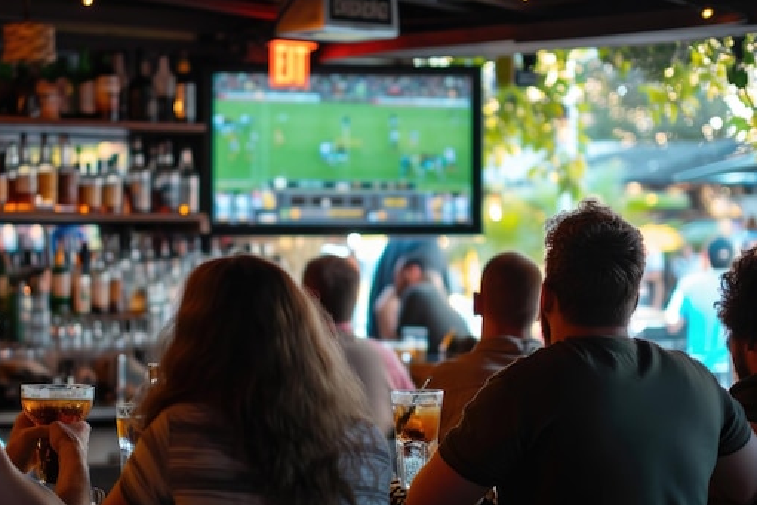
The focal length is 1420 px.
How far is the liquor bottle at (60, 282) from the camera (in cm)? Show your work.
Opposite edges: (60, 240), (60, 313)
Actual size: about 34.8 cm
Apparent size = 313 - 240 = 73 px
Distance from the camera = focal length * actual size / apparent size = 1420 * 34.8 / 73 = 676.9 cm
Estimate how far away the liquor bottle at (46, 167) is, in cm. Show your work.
Opposite edges: (46, 135), (44, 208)
Actual size: about 34.6 cm
Apparent size = sqrt((46 - 44)^2 + (208 - 135)^2) = 73 px
Distance from the camera = focal length * actual size / apparent size = 1420 * 34.6 / 73 = 673.0 cm
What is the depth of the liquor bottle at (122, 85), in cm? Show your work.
Opposite edges: (118, 51), (125, 117)
Actual size: about 31.7 cm
Apparent size = sqrt((125 - 118)^2 + (117 - 51)^2) = 66 px
Distance from the camera = focal length * actual size / apparent size = 1420 * 31.7 / 66 = 682.0 cm
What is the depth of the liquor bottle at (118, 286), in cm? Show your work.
Opposite edges: (116, 260), (117, 313)
Actual size: about 26.0 cm
Apparent size = sqrt((117 - 116)^2 + (313 - 260)^2) = 53 px
Distance from the camera = focal length * actual size / apparent size = 1420 * 26.0 / 53 = 696.6 cm
